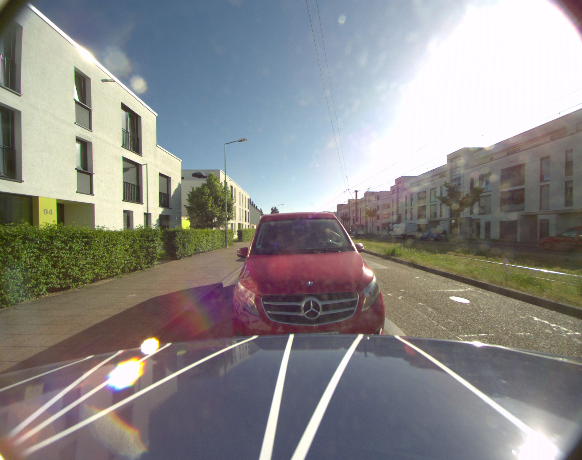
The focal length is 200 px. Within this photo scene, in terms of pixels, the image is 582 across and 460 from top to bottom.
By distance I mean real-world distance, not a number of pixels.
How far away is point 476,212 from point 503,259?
23.5 metres

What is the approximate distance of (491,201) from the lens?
84.7ft

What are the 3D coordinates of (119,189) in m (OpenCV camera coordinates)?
(-8.95, -2.19, 10.61)

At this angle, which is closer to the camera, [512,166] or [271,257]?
[271,257]

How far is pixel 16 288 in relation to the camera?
387cm

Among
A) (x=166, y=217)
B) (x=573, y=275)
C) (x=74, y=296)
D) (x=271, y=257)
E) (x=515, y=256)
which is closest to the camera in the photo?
(x=271, y=257)

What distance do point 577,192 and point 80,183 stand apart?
35.5 meters

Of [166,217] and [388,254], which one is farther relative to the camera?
[166,217]

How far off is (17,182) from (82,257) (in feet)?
15.1

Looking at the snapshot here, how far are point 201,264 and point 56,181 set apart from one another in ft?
20.0

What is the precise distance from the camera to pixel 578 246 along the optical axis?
12.6 m

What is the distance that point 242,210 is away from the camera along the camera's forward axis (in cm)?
3757

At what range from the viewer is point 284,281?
2424 mm

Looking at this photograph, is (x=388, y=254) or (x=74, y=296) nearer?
(x=74, y=296)

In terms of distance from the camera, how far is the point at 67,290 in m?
4.88

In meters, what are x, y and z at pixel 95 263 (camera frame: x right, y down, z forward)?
(-5.28, 0.83, 5.49)

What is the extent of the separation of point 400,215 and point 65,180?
51541 mm

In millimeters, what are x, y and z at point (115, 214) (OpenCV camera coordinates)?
(-8964, -919, 10401)

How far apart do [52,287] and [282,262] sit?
5490mm

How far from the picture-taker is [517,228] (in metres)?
19.8

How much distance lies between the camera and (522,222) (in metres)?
19.7

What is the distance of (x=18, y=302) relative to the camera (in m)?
3.98

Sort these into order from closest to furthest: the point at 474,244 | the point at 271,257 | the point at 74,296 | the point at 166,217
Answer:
1. the point at 271,257
2. the point at 74,296
3. the point at 166,217
4. the point at 474,244
